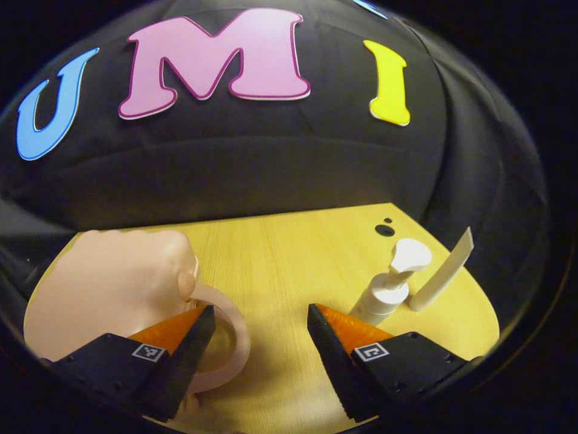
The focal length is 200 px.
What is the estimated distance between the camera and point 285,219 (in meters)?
0.472

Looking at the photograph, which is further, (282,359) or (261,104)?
(261,104)

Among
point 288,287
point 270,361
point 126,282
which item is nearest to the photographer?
point 126,282

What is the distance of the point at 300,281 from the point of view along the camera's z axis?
313mm

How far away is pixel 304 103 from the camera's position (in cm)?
32.6

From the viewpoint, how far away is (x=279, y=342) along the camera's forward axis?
0.209 m

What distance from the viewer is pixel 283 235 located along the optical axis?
419 mm

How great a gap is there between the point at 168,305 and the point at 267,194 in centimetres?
34.2

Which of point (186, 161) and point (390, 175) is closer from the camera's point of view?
point (186, 161)

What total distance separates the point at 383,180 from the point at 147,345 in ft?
2.007

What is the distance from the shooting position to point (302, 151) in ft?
1.301

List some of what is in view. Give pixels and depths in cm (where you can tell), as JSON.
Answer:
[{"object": "closed pink suitcase", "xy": [106, 284], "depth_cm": 12.3}, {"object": "white pump bottle", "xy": [389, 284], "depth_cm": 15.8}, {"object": "white tube", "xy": [443, 270]}, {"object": "wooden table", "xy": [286, 260], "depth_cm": 35.6}]

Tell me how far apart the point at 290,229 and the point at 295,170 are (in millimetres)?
150

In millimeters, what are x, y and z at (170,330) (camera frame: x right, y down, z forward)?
(-70, 79, 83)

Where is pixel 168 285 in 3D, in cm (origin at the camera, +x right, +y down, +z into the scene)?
(-12.0, 7.9, 15.9)

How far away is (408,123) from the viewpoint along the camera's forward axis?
40.9cm

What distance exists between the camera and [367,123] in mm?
390

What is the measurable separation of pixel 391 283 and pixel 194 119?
40.7cm
